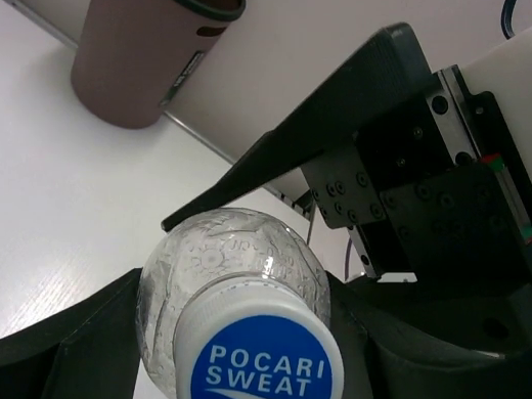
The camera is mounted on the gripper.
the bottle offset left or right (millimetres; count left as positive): -5
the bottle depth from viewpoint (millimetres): 81
